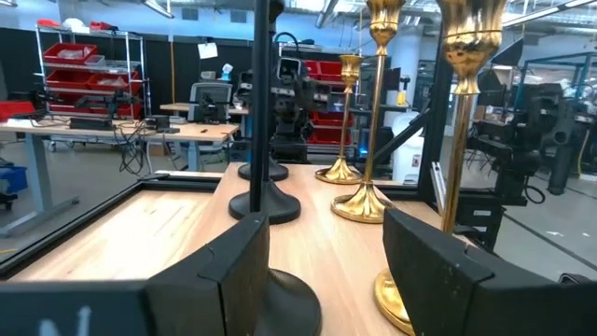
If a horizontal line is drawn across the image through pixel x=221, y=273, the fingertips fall above it.
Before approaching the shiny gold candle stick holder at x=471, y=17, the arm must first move 2.5 in to the right and 2.9 in up.
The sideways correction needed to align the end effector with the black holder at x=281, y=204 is 1.1 in to the left.
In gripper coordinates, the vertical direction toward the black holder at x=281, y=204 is down.
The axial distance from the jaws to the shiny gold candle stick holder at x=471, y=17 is 1.9 in.
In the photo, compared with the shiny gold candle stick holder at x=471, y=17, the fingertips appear lower.
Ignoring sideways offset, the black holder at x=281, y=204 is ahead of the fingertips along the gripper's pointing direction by 6.0 in.
